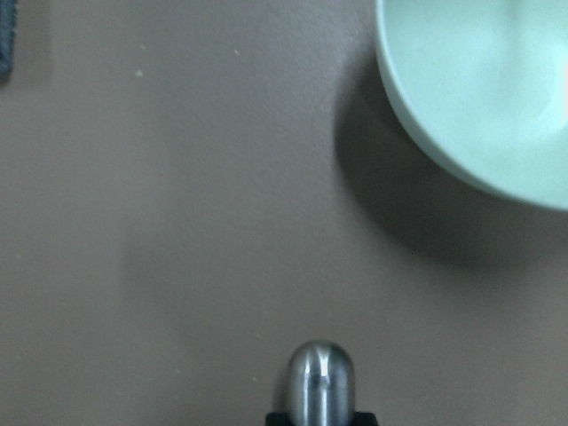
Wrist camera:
[request] Could you tell me how far apart the spot at (548, 174) and the spot at (513, 27) really are?
[reply] About 7.0 cm
[request] Tell me the distance from the viewpoint to the spot at (308, 295).
[reply] About 18.7 cm
[request] What's the z-distance of the spot at (548, 174) from the camera?
[reply] About 16.9 cm
[request] I'd like to know the distance between the spot at (11, 208) and the spot at (308, 295).
[reply] About 14.3 cm
[request] Estimate depth: the spot at (11, 208).
[reply] About 19.0 cm
[request] Range to the spot at (533, 333)?
[reply] About 18.5 cm
[request] Report the depth value at the spot at (513, 27).
[reply] About 18.5 cm
